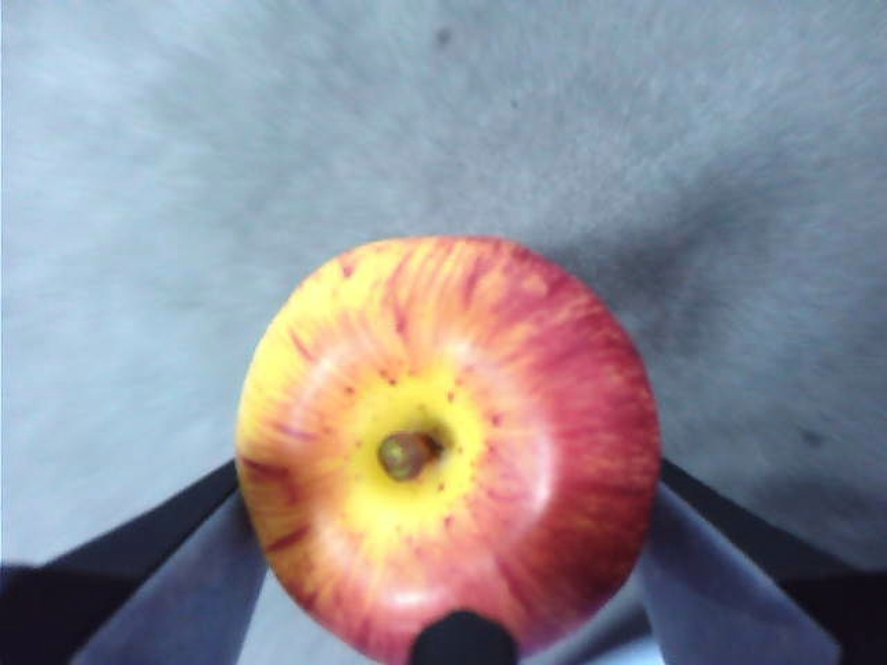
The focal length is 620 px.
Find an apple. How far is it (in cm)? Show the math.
Pixel: (448, 428)
Endpoints: (237, 461), (657, 433)
Span in the image = sqrt((657 - 237)^2 + (461 - 433)^2) = 421 px
Actual span: about 6.6 cm
Depth = focal length * actual span / span in the image = 620 * 6.6 / 421 = 9.7 cm
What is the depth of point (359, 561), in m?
0.089
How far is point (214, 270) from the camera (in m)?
0.173
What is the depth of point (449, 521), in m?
0.087
